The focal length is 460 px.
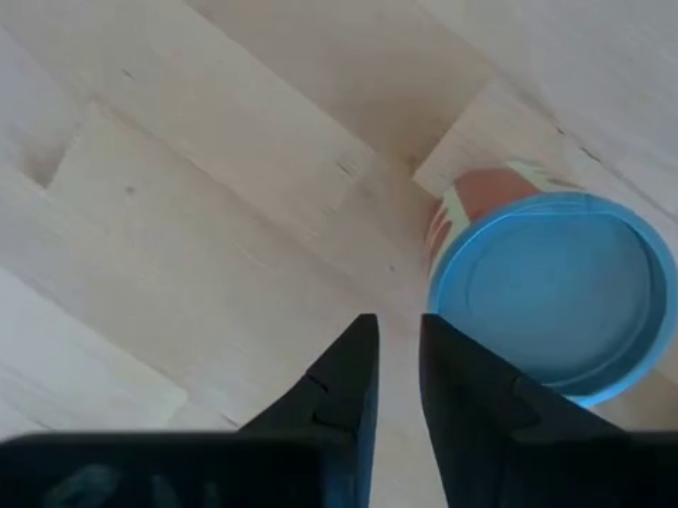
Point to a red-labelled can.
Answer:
(554,288)

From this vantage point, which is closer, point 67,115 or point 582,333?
point 582,333

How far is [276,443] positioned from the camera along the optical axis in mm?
34

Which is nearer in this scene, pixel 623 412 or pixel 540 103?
pixel 540 103

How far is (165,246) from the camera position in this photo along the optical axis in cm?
19.5

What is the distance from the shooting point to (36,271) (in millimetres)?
209

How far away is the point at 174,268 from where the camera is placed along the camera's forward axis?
0.647 ft

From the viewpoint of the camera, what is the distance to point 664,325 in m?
0.115

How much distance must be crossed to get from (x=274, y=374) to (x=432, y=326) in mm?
127

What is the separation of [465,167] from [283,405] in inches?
5.03

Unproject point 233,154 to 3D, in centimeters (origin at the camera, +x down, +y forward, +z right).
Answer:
(-3.8, 17.7, -4.0)

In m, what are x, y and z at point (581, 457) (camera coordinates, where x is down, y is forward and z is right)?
(0.021, 0.046, 0.025)

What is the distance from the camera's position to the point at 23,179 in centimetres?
19.5

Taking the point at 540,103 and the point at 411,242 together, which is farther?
the point at 411,242

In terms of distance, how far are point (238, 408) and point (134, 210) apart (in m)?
0.101

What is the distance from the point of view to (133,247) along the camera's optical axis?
19.7 cm

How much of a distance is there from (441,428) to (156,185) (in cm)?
14.8

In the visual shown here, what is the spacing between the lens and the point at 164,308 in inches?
8.06
